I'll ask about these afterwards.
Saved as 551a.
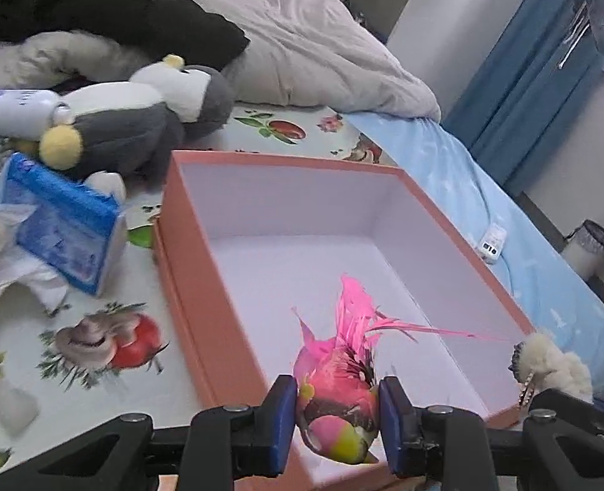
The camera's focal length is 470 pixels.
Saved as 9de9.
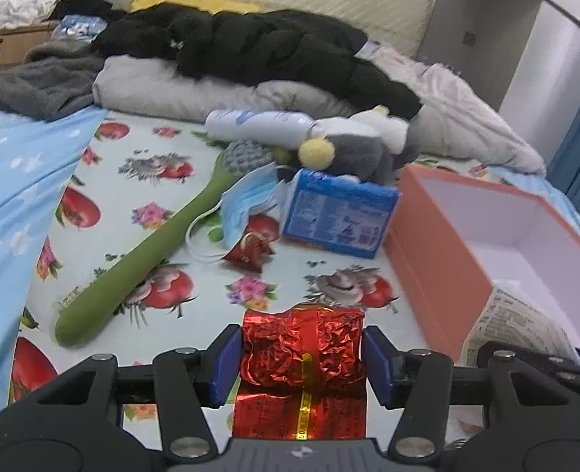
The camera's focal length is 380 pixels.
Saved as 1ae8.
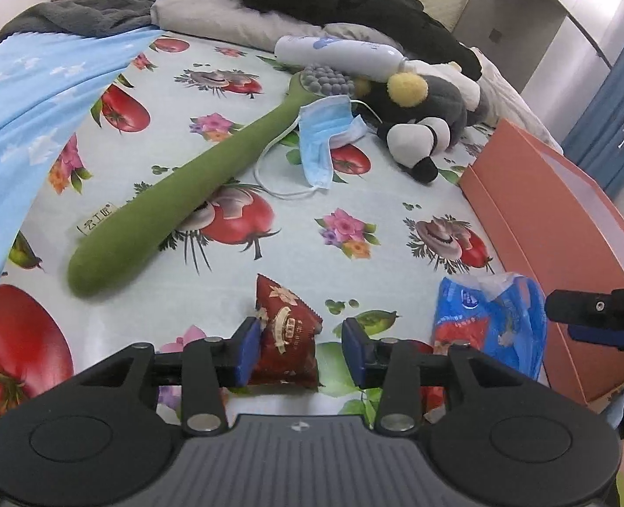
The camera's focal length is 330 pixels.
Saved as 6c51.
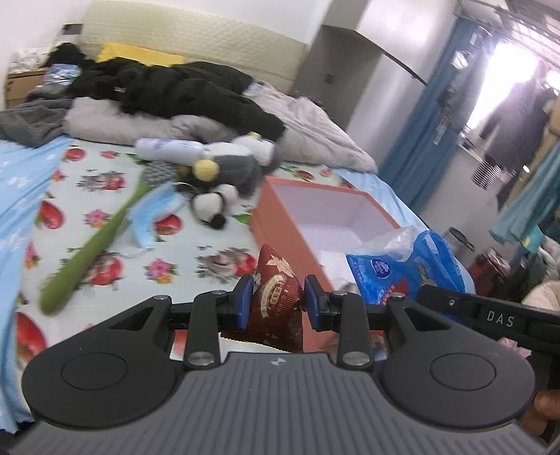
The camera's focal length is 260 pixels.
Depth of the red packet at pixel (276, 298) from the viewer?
5.2 inches
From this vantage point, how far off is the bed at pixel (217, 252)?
19.1 inches
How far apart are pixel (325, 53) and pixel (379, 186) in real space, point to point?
63.4 inches
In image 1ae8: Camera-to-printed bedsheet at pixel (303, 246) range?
9.9 inches
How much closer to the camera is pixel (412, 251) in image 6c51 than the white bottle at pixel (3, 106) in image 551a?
9.6 inches
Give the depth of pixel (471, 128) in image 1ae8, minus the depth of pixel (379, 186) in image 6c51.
-18.7 inches
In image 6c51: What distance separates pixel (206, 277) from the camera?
17.0 inches
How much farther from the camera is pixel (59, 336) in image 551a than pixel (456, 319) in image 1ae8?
6.5 inches
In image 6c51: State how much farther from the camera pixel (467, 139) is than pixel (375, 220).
32.8 inches
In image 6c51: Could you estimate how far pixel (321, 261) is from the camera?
21.7 inches
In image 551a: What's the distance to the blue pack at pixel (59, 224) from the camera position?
15.6 inches
